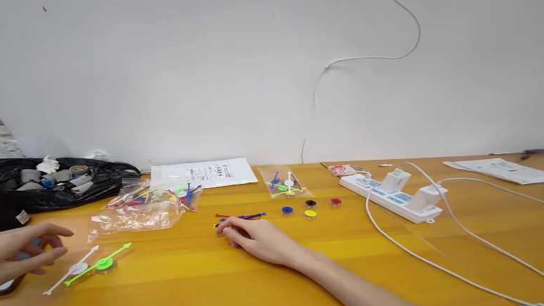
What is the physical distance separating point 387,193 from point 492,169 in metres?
0.51

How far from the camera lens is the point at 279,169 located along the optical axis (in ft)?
2.08

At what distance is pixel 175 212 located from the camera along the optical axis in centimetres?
40.5

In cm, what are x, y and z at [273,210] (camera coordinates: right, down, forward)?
(0.4, 16.3, 46.7)

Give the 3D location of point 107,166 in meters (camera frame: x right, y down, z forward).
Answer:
(-0.431, 0.043, 0.541)

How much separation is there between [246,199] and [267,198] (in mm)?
48

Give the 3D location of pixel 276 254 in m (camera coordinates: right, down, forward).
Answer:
(0.008, 0.188, 0.289)

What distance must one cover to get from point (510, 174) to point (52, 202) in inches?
47.56

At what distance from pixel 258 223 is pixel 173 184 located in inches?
12.43

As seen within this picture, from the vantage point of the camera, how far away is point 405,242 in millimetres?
398

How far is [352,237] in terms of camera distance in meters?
0.40

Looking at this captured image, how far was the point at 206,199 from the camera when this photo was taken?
1.600ft

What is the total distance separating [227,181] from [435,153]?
0.73 metres

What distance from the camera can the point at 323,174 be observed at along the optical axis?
0.68 meters

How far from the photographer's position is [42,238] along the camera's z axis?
25.0 cm

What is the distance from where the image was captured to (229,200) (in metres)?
0.49

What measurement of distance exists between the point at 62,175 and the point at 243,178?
46.3 centimetres

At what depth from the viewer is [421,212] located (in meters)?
0.47
